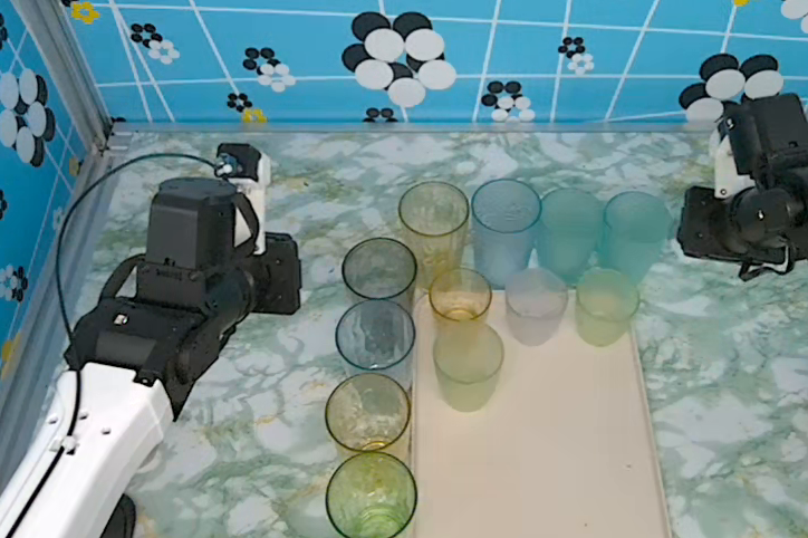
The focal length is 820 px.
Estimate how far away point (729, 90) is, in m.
1.221
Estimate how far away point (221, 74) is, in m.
1.207
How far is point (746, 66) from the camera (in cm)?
118.8
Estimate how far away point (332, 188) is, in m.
1.162
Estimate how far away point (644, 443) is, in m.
0.917
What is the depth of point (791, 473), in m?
0.898
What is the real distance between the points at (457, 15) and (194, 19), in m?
0.359
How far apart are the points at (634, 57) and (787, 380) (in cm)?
48.6
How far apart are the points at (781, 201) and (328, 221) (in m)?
0.647
